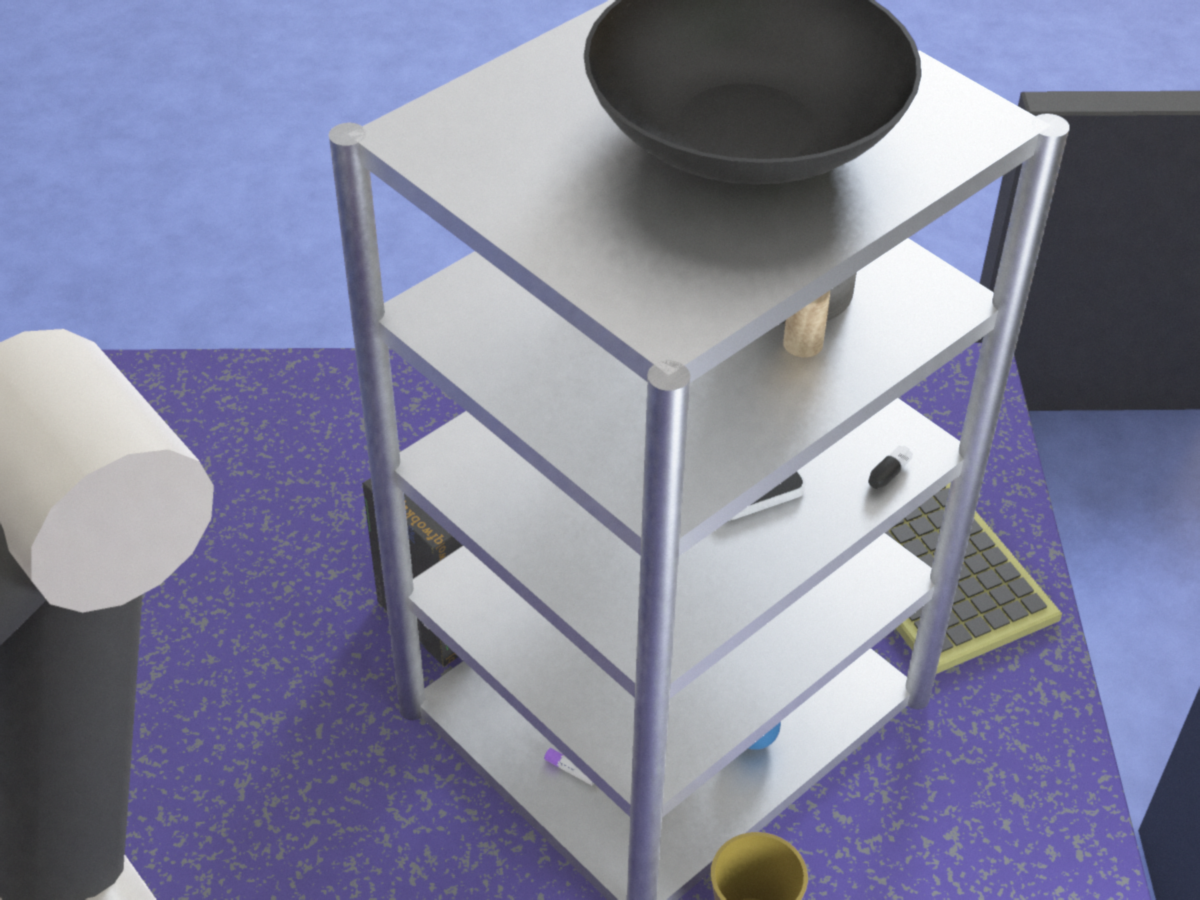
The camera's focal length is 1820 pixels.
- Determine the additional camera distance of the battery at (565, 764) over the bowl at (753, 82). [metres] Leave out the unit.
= 0.3
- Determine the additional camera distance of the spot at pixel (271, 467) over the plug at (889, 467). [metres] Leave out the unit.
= 0.4
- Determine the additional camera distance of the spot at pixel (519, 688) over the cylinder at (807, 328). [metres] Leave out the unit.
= 0.2
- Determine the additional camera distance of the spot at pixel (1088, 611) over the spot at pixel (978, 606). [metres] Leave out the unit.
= 1.2
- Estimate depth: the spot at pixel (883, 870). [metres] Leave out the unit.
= 1.4
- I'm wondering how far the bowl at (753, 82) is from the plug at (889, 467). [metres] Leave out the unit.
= 0.3
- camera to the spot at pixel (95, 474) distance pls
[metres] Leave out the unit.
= 0.9
